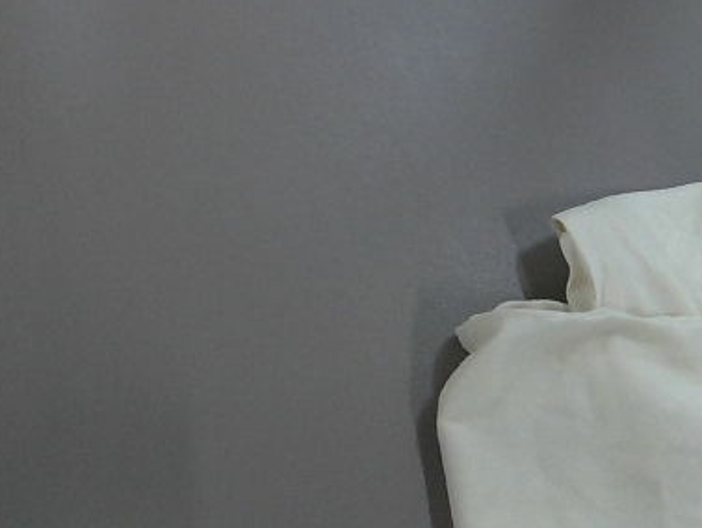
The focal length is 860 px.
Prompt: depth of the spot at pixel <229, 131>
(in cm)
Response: It's 30.9 centimeters away.

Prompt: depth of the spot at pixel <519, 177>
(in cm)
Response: It's 33.3 centimeters away.

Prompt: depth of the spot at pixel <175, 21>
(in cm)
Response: It's 32.4 centimeters away.

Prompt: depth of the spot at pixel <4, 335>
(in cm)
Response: It's 26.1 centimeters away.

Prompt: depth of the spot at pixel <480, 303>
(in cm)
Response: It's 30.6 centimeters away.

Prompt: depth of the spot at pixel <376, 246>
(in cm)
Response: It's 30.4 centimeters away.

